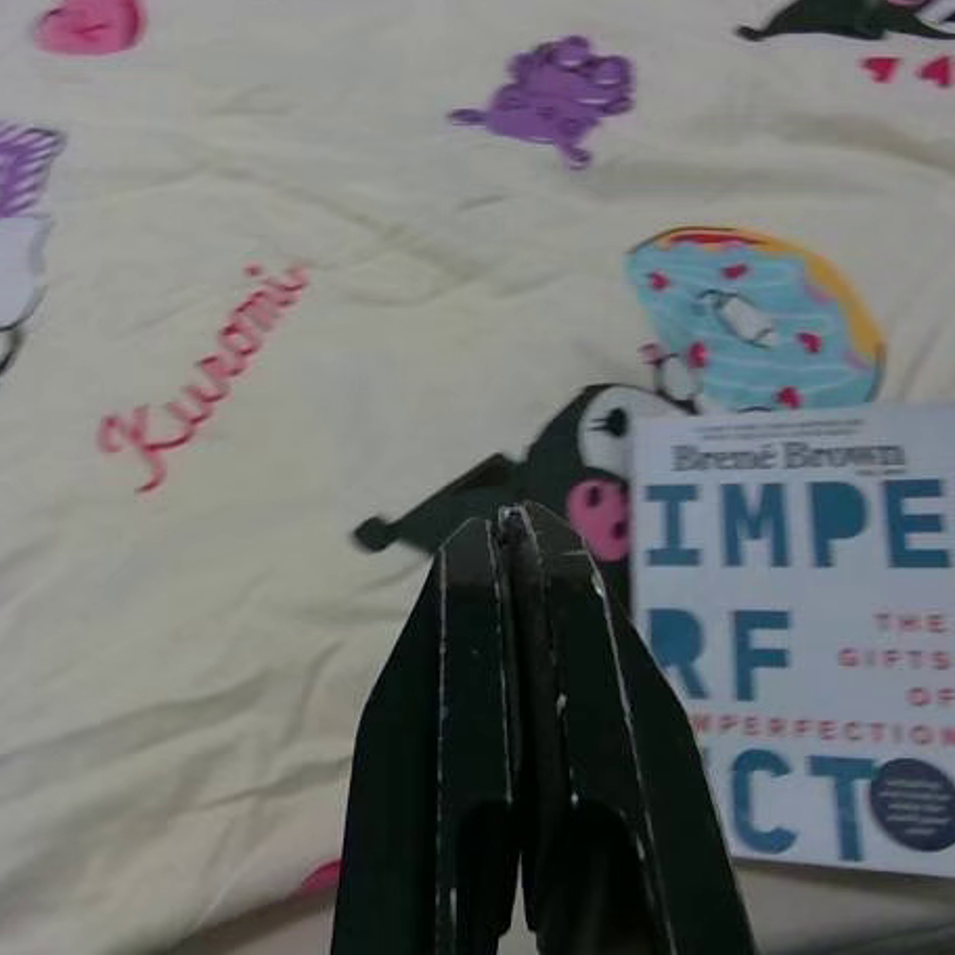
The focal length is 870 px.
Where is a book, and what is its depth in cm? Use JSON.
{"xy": [813, 641], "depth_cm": 37.3}
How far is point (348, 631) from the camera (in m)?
0.363
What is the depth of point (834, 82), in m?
0.527
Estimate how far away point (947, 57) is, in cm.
53.2
